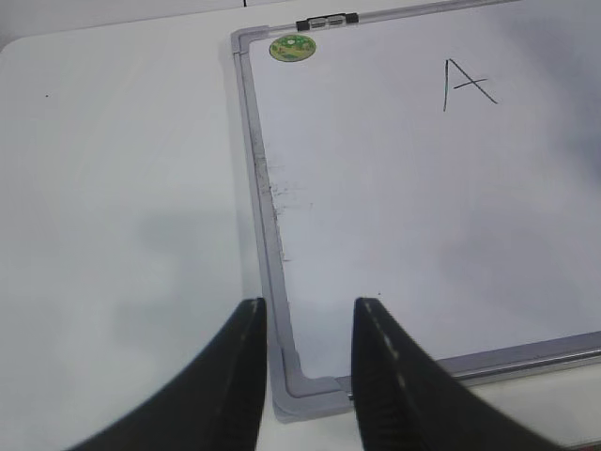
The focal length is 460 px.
Can you tell how far pixel (499, 132) is from the camera?
Options: 10.0 cm | 89.1 cm | 20.7 cm | 42.9 cm
Answer: 42.9 cm
Tell me the distance from the viewpoint to pixel (508, 382).
Options: 133.9 cm | 29.4 cm | 62.7 cm
Answer: 29.4 cm
How far off is pixel (475, 202) from whoever took this picture?
Options: 37.9 cm | 155.7 cm | 76.8 cm | 18.7 cm
Answer: 37.9 cm
